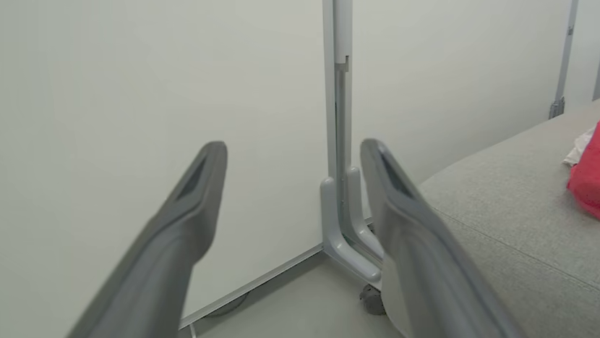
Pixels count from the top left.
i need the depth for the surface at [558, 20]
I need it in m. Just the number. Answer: 1.193
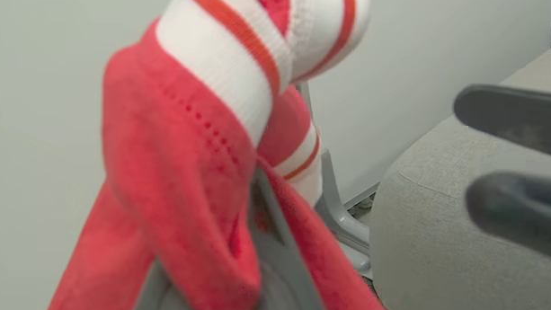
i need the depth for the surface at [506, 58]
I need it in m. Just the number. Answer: 1.313
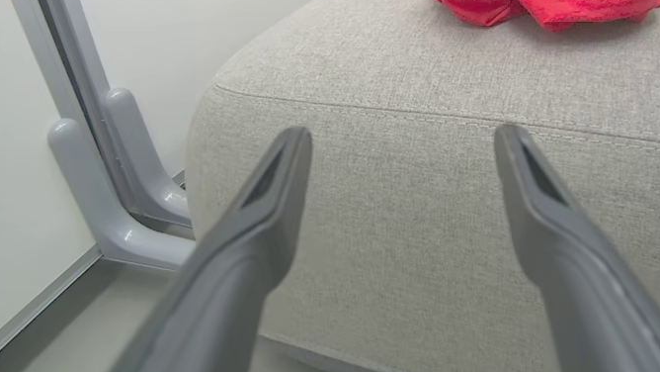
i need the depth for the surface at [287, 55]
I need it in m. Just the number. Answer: 0.367
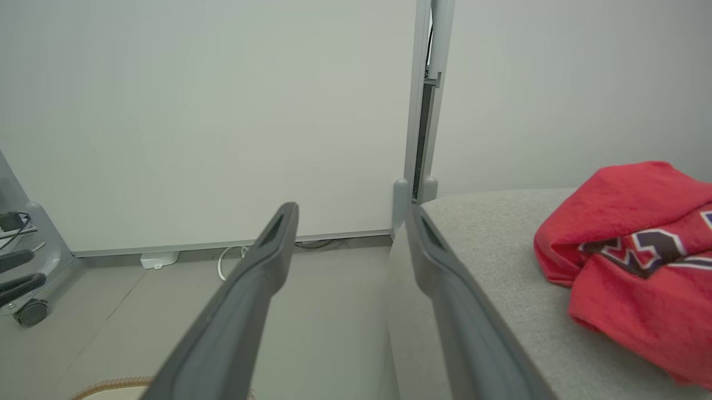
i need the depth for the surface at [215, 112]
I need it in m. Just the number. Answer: 0.592
